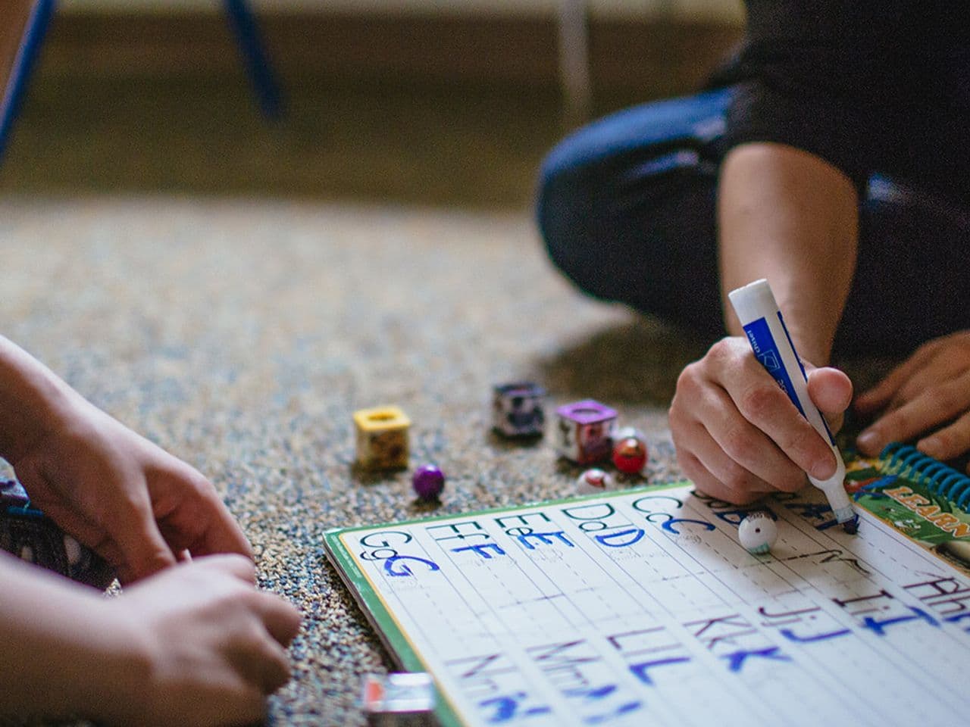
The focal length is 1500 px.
**Question:** What's the camera's distance to the blue dry erase marker seen at (x=790, y=379)? A rough figure will do.
**Answer:** About 593mm.

**Question:** How broad is the purple toy block seen at (x=585, y=432)? A rough figure will do.
**Answer:** About 27mm.

**Question:** How long is it, the blue dry erase marker seen at (x=790, y=379)? A rough figure will do.
**Answer:** About 105mm.

**Question:** How wide is the yellow toy block seen at (x=381, y=437) where the fingers would close on it? A rough figure will do.
**Answer:** About 24mm.

**Question:** What distance separates the purple toy block seen at (x=585, y=432) from the camera? A rough figure will do.
**Answer:** About 723mm.

